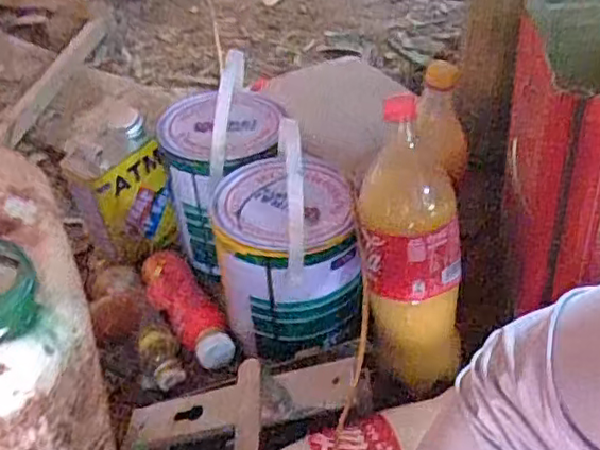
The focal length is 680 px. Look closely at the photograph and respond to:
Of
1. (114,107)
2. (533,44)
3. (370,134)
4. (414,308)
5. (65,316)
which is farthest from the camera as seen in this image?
(114,107)

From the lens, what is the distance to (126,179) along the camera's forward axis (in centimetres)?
81.9

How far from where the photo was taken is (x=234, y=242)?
0.647m

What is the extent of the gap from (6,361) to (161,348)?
377 mm

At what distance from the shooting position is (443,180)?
656 millimetres

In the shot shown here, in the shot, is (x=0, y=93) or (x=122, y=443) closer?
(x=122, y=443)

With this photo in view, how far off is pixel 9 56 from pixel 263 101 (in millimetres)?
641

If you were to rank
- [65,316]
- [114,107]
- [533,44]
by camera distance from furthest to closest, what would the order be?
[114,107] → [533,44] → [65,316]

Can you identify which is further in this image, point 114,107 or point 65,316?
point 114,107

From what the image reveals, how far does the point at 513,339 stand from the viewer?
318 mm

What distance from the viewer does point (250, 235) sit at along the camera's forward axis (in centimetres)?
65.3

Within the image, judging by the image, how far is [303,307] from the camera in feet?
2.219

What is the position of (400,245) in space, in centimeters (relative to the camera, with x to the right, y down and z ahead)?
(9.2, 1.9, 61.1)

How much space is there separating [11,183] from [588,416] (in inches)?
15.42

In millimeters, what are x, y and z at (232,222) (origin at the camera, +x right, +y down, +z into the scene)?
(-66, -2, 672)

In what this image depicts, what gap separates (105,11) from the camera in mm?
1386

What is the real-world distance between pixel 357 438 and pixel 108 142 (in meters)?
0.462

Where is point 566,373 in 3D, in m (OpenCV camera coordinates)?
(0.108, 0.060, 0.269)

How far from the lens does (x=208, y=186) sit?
77.6cm

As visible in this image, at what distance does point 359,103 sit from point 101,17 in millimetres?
708

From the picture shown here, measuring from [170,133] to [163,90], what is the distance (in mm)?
483

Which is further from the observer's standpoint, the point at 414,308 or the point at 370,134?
the point at 370,134

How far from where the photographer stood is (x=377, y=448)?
56.1 centimetres
